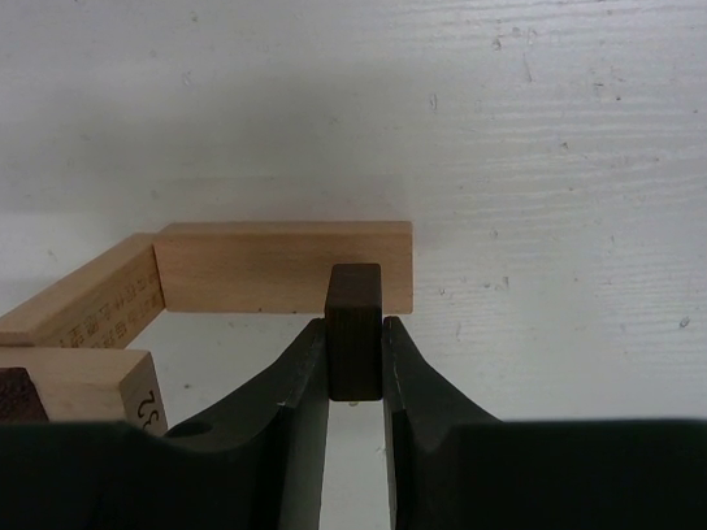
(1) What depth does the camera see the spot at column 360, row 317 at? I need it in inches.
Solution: 5.3 in.
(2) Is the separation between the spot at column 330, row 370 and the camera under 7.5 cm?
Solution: No.
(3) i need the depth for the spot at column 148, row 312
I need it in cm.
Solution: 17.8 cm.
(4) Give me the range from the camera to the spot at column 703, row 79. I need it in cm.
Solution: 15.3 cm.
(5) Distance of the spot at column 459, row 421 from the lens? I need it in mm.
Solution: 74 mm.
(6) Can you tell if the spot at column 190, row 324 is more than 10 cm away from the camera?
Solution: Yes.
